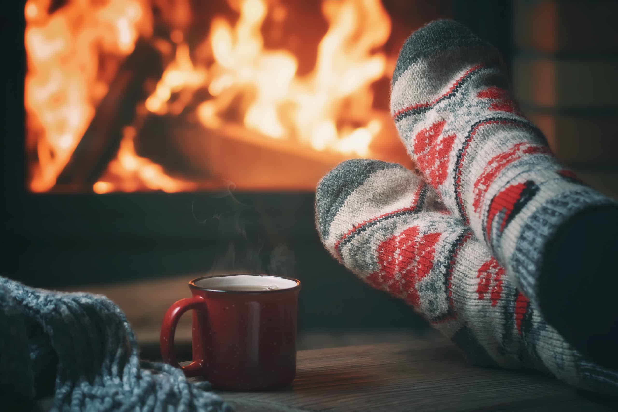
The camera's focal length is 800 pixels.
Going by depth from the camera, is the spot at pixel (441, 291) the nearer one relative to the mug rim @ (244, 292)?
no
What's the camera's distance to the red ceramic mug @ (238, 330)? Tell me briefly.
24.4 inches, roughly.
Let me know whether the spot at pixel (496, 299) is farther from the camera than 50 inches.
no
Please tell me the depth of the spot at pixel (246, 351) as seen from the camera. Answer in a sentence.
The camera is 24.5 inches from the spot at pixel (246, 351).
Range to the spot at pixel (275, 349)? Answer in a sentence.
It's about 24.6 inches away.
